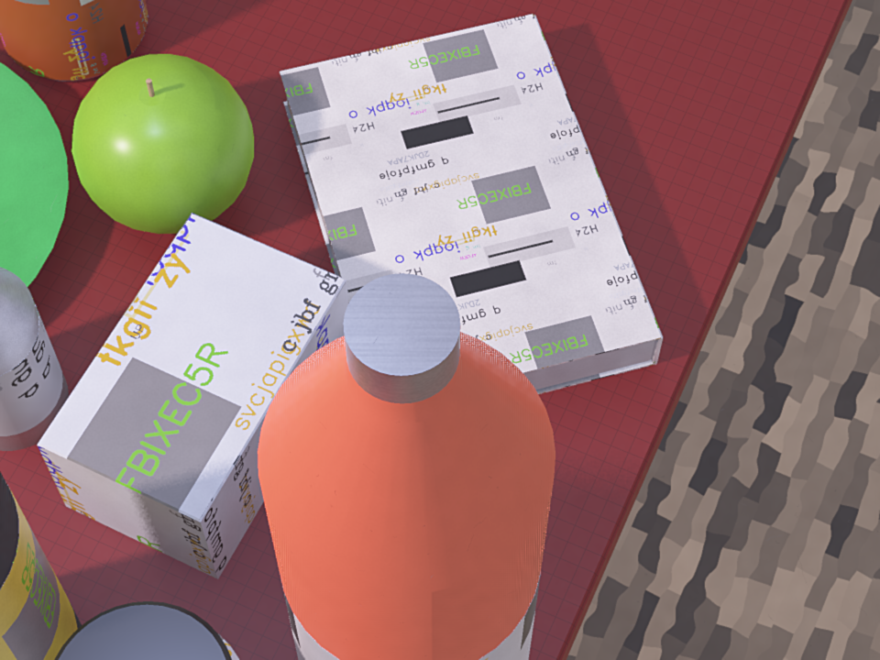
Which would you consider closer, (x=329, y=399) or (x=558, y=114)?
(x=329, y=399)

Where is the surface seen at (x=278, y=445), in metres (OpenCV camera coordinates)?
(-0.047, 0.033, 0.505)

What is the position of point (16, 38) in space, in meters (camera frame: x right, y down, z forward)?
(-0.204, -0.141, 0.845)

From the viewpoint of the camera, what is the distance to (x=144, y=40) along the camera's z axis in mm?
883

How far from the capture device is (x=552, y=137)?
82.4 centimetres

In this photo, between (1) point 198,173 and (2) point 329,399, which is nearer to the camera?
(2) point 329,399

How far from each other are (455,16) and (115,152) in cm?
20.9

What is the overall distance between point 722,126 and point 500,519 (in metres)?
0.413

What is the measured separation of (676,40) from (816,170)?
43.20 inches

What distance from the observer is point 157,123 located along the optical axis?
76.8cm

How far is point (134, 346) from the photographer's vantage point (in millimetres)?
726

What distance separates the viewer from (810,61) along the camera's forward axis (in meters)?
0.878

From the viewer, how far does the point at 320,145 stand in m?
0.822

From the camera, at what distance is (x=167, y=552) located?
0.746 metres

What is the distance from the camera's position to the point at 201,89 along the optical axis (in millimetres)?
781

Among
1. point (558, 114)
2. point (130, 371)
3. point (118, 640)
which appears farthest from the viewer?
point (558, 114)

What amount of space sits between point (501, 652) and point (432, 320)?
171 millimetres
